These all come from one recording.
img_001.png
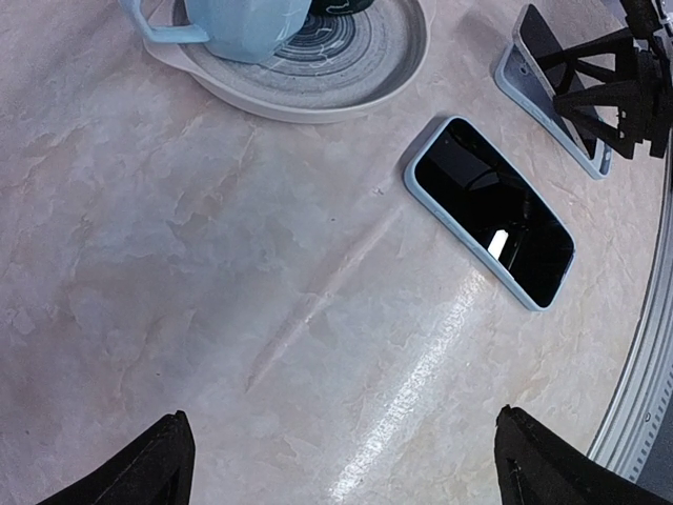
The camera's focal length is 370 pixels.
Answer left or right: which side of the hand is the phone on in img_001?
Right.
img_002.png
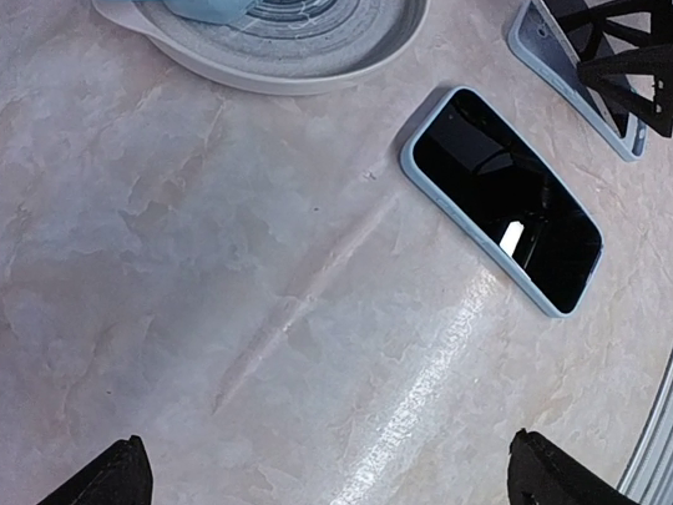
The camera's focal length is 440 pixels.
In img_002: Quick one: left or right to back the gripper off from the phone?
Left.
